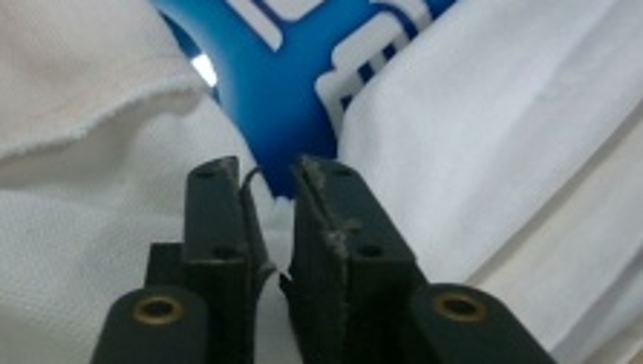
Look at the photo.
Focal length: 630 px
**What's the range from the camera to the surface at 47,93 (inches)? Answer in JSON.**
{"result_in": 4.5}

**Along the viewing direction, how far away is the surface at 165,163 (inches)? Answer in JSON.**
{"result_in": 4.2}

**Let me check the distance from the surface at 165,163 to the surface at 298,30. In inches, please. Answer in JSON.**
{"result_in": 1.9}

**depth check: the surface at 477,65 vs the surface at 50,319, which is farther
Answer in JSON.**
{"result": "surface at 477,65"}

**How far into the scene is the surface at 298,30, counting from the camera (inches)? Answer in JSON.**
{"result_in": 5.4}

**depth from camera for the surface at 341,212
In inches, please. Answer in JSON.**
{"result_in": 3.3}

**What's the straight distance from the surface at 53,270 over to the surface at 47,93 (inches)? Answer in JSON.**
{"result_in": 1.7}

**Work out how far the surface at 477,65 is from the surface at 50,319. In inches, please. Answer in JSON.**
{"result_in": 3.8}

